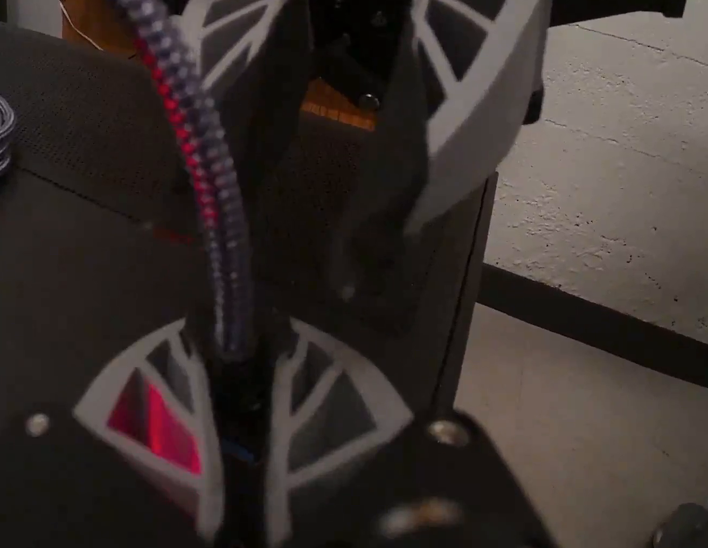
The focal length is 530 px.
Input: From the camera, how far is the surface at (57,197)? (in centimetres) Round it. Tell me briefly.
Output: Relative to the camera, the surface at (57,197) sits at a depth of 17 cm.
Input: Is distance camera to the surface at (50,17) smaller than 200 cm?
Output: Yes.
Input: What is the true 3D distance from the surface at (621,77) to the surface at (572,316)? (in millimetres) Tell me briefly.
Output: The 3D distance between the surface at (621,77) and the surface at (572,316) comes to 557 mm.
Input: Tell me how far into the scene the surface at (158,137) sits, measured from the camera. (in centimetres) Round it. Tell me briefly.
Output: The estimated depth of the surface at (158,137) from the camera is 23 cm.
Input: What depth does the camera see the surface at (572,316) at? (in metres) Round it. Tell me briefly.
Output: Seen from the camera, the surface at (572,316) lies at a depth of 1.30 m.
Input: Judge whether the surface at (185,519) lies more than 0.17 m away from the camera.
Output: No.
